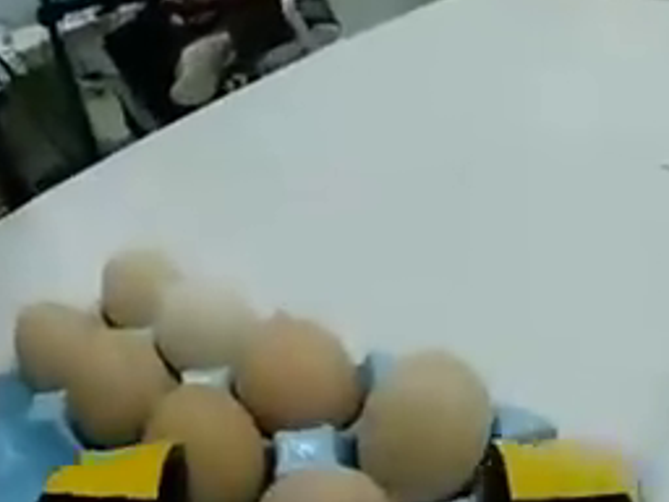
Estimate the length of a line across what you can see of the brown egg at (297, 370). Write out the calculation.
Actual size ≈ 4.1 cm
Edge pixels: (232, 376), (355, 366)
Apparent size = √((355 - 232)² + (376 - 366)²) = 123 px
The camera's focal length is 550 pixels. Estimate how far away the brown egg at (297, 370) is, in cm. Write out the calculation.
Depth = focal length · actual size / apparent size = 550 · 4.1 / 123 = 18.3 cm
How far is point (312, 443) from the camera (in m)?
0.16
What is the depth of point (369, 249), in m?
0.31
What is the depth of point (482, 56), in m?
0.59
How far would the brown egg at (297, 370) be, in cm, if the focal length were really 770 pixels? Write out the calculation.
Depth = focal length · actual size / apparent size = 770 · 4.1 / 123 = 25.7 cm
